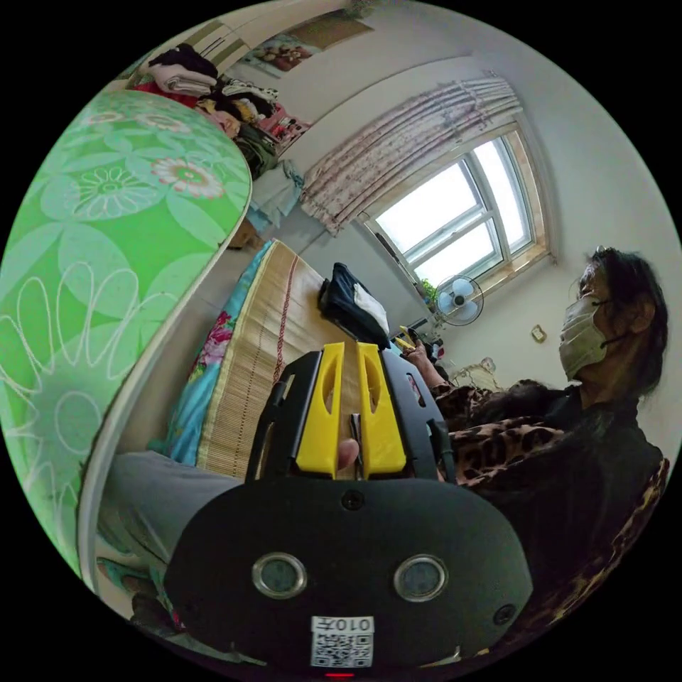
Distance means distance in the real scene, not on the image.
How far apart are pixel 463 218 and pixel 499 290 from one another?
1131 mm

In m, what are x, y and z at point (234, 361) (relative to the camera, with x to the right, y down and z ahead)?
(-0.255, 0.034, 0.427)

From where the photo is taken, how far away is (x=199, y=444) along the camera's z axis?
30.1 centimetres

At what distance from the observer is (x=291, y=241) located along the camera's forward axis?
164.6cm

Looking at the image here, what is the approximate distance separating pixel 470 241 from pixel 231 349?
2816 millimetres

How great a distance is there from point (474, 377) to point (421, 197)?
7.064 feet

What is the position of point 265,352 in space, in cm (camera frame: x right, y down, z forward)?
(-20.4, 1.4, 50.2)

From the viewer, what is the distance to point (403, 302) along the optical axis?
2.34m

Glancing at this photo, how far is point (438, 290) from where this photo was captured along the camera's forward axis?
2.09 metres

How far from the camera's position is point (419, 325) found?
2285 millimetres

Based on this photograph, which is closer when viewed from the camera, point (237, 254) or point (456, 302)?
point (237, 254)

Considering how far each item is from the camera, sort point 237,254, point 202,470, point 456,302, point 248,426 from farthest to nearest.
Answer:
point 456,302 > point 237,254 > point 248,426 > point 202,470

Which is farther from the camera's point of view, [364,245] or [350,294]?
[364,245]

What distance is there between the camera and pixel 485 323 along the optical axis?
7.484ft

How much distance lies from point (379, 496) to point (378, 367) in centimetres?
6.4

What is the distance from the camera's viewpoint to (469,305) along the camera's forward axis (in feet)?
5.78

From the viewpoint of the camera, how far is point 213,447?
31.5 centimetres

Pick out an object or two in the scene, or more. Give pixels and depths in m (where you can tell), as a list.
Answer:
- leopard-print sleeve (497, 426)
- fan (458, 298): 1.755 m
